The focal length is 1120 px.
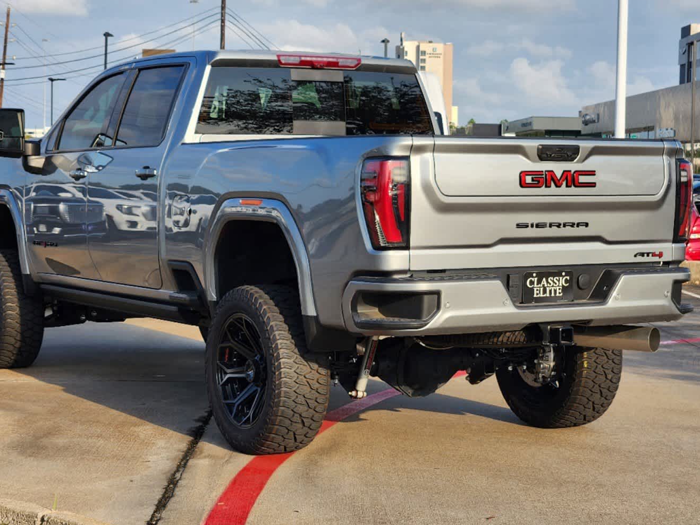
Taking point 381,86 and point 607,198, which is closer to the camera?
point 607,198

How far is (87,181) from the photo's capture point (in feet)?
24.1

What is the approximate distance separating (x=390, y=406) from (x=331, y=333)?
6.60 ft

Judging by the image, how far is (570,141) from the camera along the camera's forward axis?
5371 millimetres

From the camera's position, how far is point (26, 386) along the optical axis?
303 inches

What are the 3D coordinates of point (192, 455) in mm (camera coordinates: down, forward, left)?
(1008, 5858, 822)

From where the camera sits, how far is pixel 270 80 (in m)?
6.92

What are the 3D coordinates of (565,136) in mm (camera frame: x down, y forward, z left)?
(-629, 5593, -1078)

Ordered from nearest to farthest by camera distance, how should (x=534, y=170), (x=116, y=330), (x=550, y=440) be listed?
(x=534, y=170) → (x=550, y=440) → (x=116, y=330)

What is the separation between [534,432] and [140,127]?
3075 millimetres

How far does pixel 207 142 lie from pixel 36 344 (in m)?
2.63

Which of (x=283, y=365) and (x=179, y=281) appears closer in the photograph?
(x=283, y=365)

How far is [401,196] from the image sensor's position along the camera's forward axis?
4937mm

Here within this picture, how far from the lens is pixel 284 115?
6956 millimetres

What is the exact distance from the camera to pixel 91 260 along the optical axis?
7338 millimetres

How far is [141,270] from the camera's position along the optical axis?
680 centimetres

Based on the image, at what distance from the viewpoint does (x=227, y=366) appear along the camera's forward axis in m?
6.03

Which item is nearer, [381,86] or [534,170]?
[534,170]

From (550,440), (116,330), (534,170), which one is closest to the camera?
(534,170)

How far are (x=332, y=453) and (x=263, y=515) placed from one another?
1191 millimetres

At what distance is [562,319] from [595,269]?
34cm

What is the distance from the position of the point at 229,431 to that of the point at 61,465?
868mm

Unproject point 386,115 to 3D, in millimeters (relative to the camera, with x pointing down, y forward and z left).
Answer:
(-966, 7336, -240)
